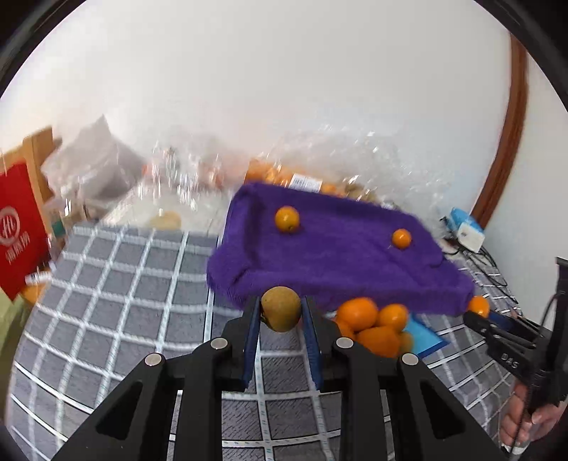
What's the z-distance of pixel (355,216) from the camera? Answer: 36.5 centimeters
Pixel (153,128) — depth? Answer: 40.4 centimeters
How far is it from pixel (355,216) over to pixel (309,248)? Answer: 13.9 centimeters
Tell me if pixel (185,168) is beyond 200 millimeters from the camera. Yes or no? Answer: yes
